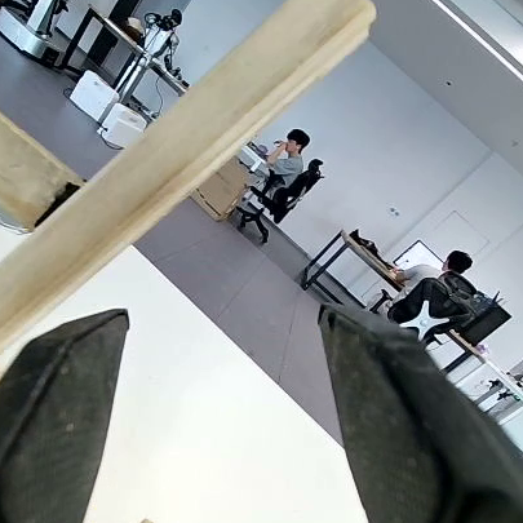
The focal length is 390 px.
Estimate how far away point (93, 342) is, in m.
0.08
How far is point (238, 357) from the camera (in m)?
0.41
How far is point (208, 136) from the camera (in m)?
0.10
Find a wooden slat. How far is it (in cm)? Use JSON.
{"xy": [326, 18], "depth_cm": 9.7}
